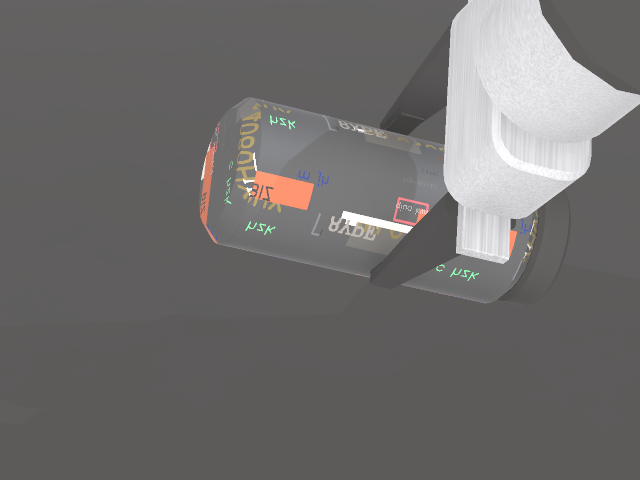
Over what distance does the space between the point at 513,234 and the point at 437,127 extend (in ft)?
1.060

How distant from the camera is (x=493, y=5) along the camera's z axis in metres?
0.770

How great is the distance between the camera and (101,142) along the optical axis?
1202mm

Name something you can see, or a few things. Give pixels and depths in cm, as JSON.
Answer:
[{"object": "jar", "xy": [356, 202], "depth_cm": 87.4}]

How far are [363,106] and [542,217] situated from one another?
0.350m

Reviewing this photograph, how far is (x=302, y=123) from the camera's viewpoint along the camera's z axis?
0.877 metres

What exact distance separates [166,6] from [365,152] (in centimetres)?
54.4

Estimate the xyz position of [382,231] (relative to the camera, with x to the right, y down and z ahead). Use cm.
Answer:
(2.5, -0.3, 88.1)

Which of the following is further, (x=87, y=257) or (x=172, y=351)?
(x=87, y=257)

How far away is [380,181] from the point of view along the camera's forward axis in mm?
878

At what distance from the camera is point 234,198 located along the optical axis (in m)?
0.865

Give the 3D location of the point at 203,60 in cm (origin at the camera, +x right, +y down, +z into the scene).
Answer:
(-7.0, -10.8, 131.2)

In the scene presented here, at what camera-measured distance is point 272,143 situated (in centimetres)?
86.4

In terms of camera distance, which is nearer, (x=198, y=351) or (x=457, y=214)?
(x=457, y=214)

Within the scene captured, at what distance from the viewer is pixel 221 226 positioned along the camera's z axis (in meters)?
0.875

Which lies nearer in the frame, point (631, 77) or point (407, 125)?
point (631, 77)

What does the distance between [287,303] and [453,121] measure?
24.1 centimetres

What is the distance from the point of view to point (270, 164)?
2.828 feet
